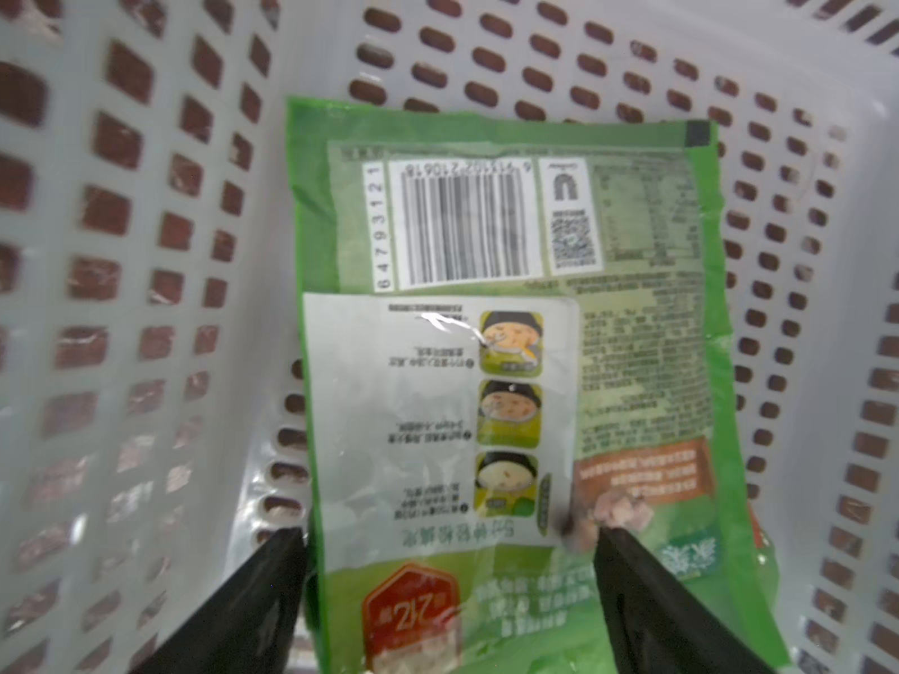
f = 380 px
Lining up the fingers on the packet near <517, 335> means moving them two centimetres right and four centimetres up.
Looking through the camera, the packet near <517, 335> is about ten centimetres away.
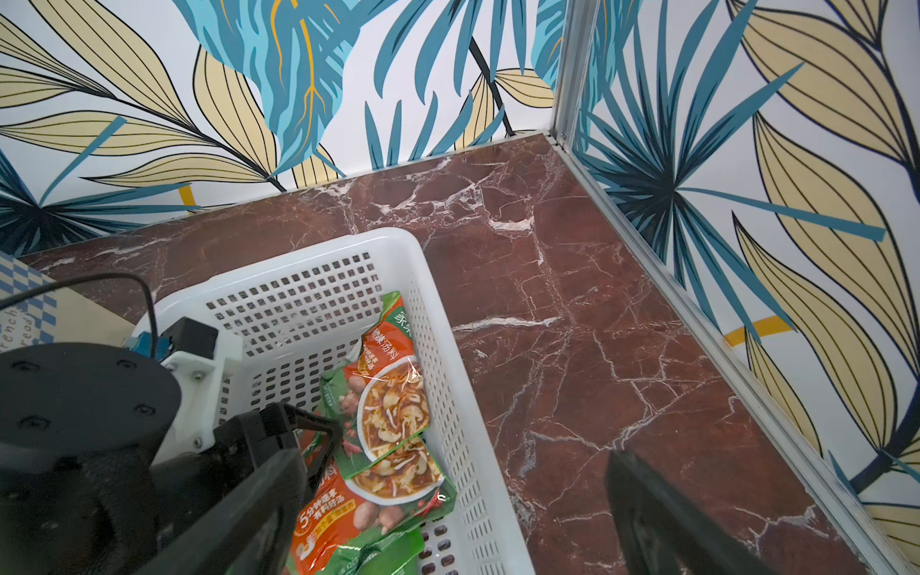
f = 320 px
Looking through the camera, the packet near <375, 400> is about thirty centimetres away.
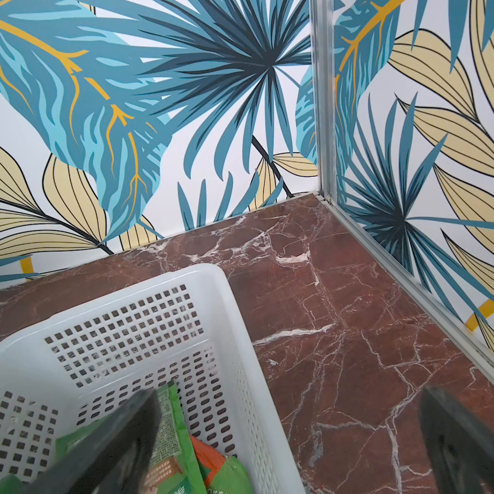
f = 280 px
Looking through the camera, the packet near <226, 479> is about twenty-seven centimetres away.
